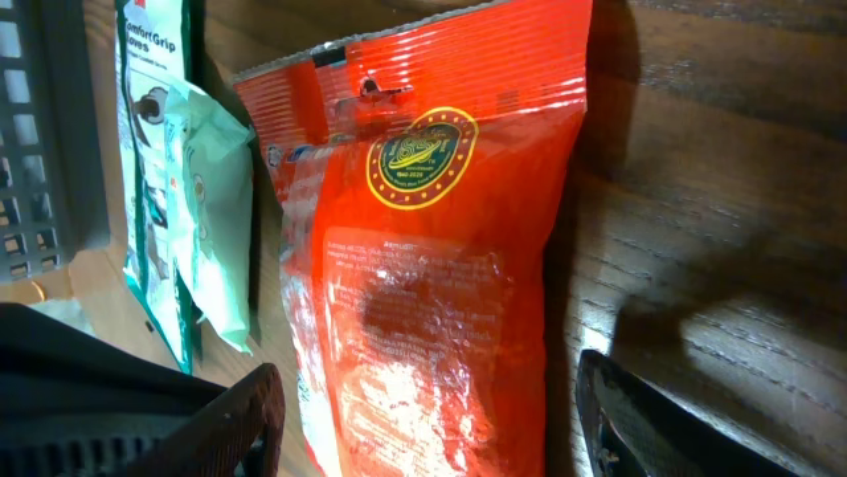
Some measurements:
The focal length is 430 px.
<question>What are the coordinates, in mm, of the pale green pouch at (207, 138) in a camera-centered frame with axes x right, y down, z forward?</question>
<answer>[-93, -43, 186]</answer>
